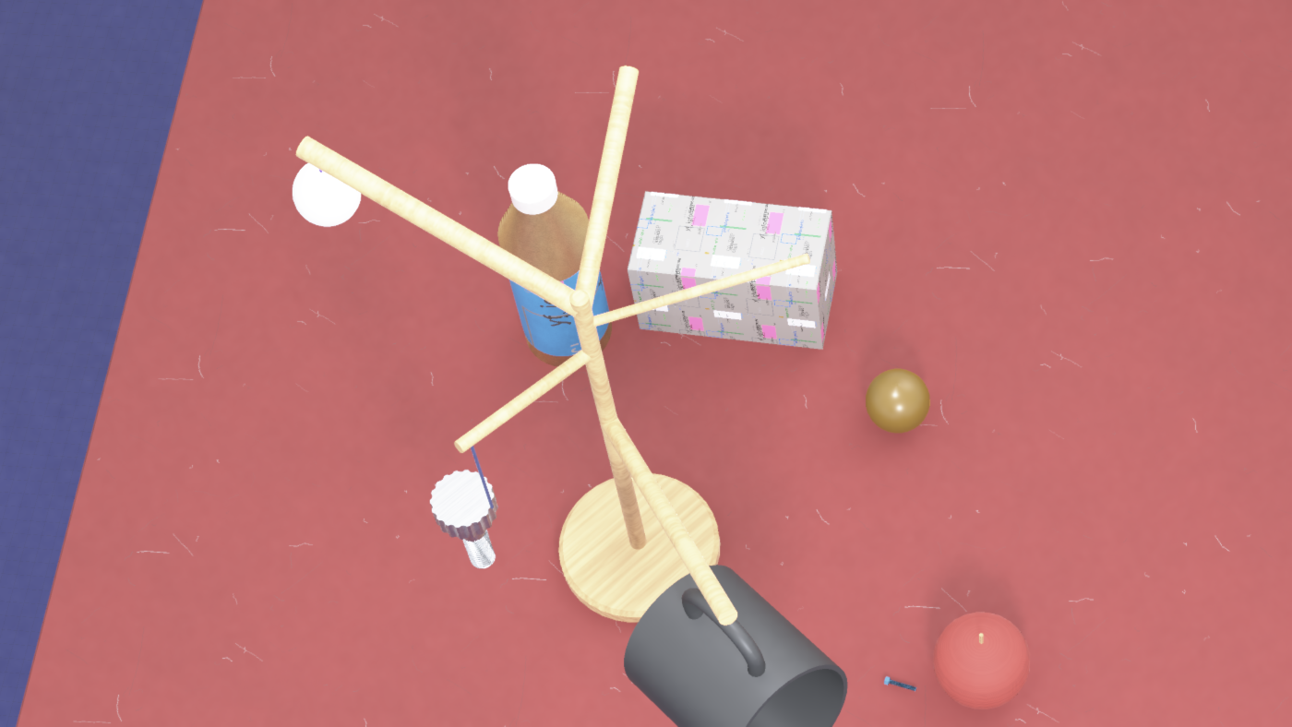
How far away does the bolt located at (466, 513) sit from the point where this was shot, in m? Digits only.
1.68
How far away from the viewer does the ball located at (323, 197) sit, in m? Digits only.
1.63
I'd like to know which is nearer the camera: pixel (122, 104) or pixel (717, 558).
pixel (717, 558)
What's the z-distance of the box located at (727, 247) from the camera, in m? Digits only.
1.89
